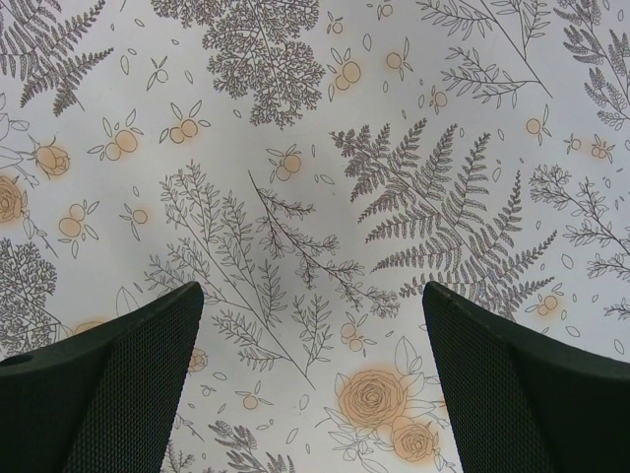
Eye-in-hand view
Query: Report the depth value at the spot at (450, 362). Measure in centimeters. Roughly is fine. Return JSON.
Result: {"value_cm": 12}
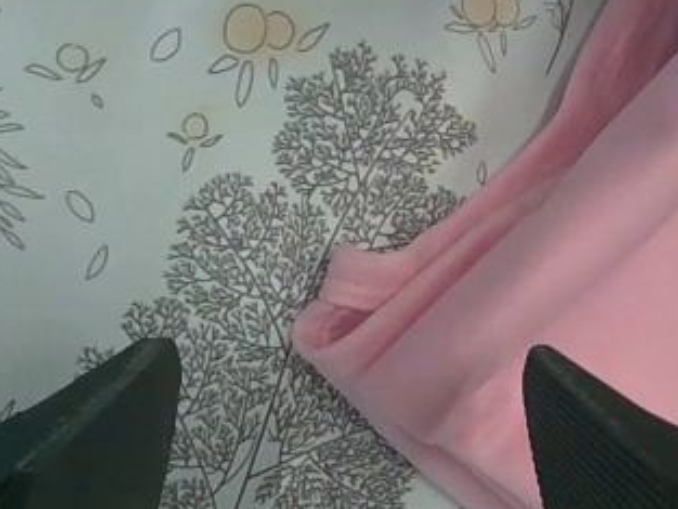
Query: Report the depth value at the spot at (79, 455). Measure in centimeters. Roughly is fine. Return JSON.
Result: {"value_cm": 10}
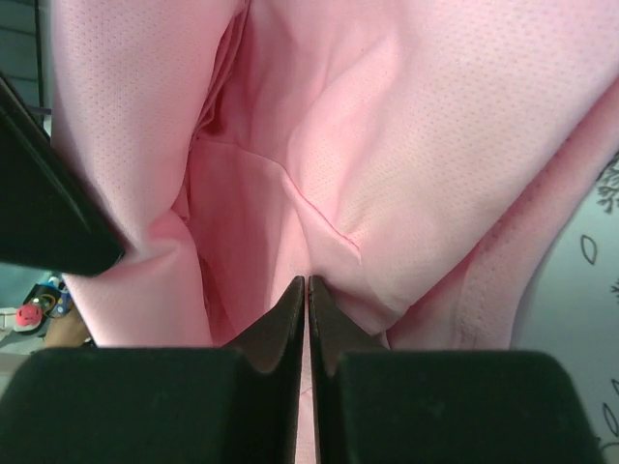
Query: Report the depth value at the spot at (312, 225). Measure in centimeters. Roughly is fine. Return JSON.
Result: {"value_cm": 13}
